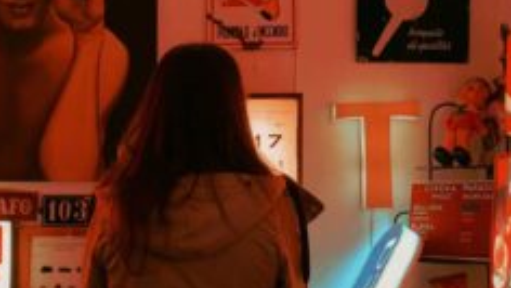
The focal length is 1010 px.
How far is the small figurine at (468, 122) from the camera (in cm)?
325.2
